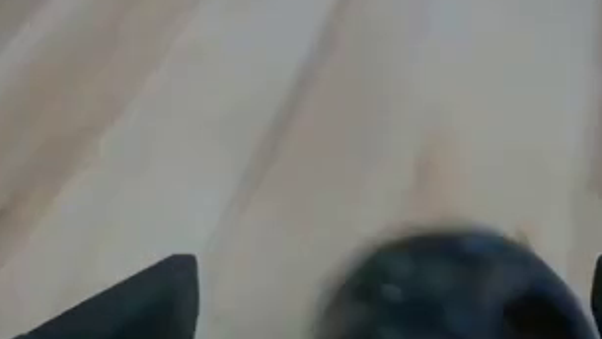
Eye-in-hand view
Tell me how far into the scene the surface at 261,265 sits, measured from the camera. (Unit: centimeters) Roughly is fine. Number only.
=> 17
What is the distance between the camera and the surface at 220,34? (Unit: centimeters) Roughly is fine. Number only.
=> 22
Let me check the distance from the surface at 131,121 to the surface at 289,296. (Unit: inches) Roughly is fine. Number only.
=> 3
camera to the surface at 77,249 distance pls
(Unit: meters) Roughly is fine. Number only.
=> 0.17
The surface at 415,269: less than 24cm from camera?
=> Yes.
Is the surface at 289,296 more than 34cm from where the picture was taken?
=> No.
